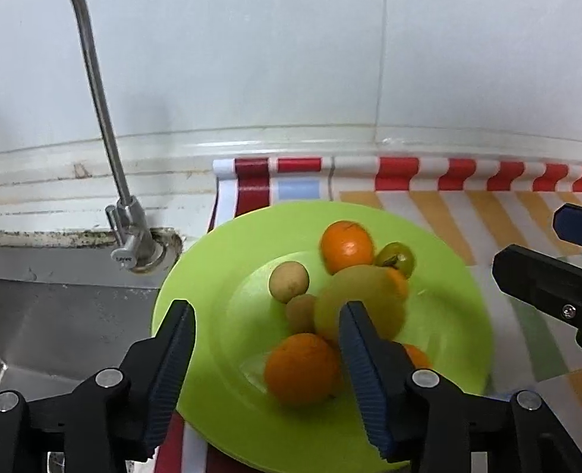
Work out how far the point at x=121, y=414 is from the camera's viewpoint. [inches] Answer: It's about 2.7 in away.
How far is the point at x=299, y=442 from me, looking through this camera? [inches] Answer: About 6.5 in from the camera.
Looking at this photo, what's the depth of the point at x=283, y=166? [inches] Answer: Its depth is about 13.1 in.
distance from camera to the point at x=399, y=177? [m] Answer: Maybe 0.351 m.
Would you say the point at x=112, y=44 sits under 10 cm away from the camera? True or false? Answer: false
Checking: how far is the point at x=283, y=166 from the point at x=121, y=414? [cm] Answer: Looks like 28.6 cm.
